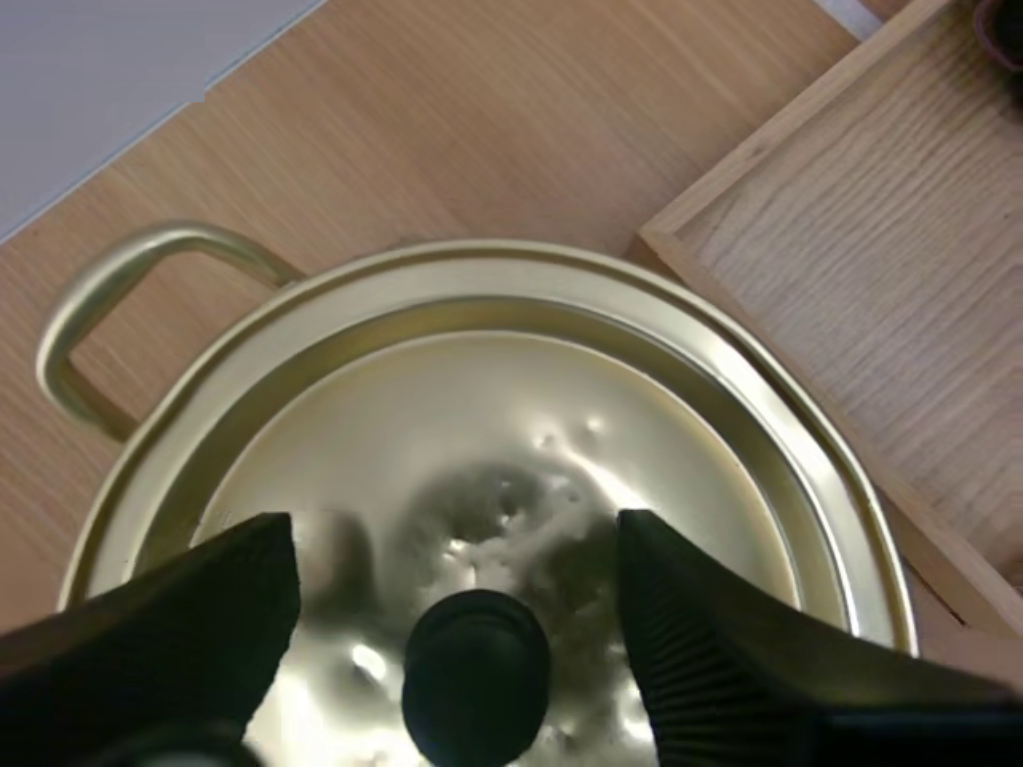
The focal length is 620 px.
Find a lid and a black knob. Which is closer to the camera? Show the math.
Lid: pixel (453, 408), depth: about 13.1 cm
Black knob: pixel (477, 654), depth: about 9.8 cm
Depths: 9.8 < 13.1
Closer to the camera: black knob
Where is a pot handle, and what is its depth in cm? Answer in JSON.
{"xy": [119, 270], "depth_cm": 12.0}
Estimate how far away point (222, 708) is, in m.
0.095
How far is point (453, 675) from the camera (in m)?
0.098
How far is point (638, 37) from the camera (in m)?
0.227
